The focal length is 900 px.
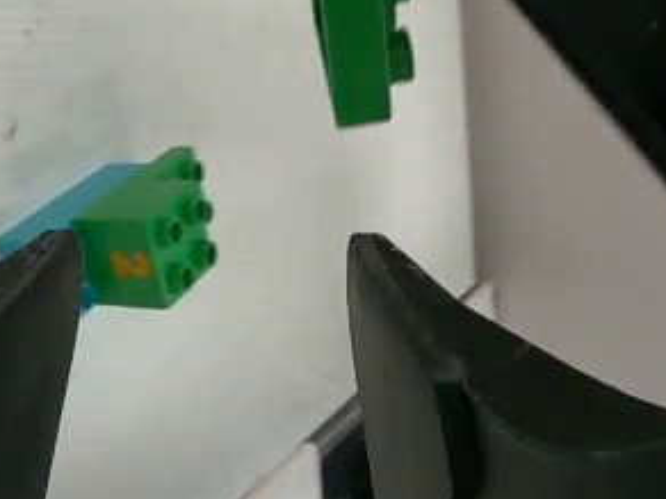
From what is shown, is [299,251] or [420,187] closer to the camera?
[299,251]

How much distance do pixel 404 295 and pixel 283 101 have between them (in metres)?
0.35

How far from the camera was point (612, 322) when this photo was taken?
32.13 inches

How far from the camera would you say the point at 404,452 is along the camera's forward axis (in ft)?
0.36

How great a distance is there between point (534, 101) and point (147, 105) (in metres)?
0.52

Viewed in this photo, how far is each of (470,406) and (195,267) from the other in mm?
220

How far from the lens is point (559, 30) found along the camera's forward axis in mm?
124

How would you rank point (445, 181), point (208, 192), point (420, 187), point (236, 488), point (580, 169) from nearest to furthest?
point (208, 192), point (236, 488), point (420, 187), point (445, 181), point (580, 169)

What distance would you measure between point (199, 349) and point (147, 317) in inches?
1.71

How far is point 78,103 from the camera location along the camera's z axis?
307mm

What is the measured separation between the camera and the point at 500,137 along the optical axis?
812 mm

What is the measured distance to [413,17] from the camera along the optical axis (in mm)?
649

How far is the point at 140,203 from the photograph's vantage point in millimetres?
282

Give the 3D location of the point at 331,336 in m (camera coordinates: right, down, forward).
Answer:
(-0.002, 0.048, 0.518)

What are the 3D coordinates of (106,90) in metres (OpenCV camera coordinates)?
(-0.084, -0.059, 0.321)

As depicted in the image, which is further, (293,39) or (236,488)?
(293,39)

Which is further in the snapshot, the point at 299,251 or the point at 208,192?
the point at 299,251

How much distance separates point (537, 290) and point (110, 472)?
571 millimetres

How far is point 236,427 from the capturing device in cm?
41.8

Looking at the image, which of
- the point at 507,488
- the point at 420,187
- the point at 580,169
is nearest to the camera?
the point at 507,488

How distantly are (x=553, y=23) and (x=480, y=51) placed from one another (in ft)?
2.30

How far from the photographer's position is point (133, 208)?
27.9 centimetres

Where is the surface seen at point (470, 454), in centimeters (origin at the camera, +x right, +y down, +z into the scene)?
(1.1, 1.7, 7.8)
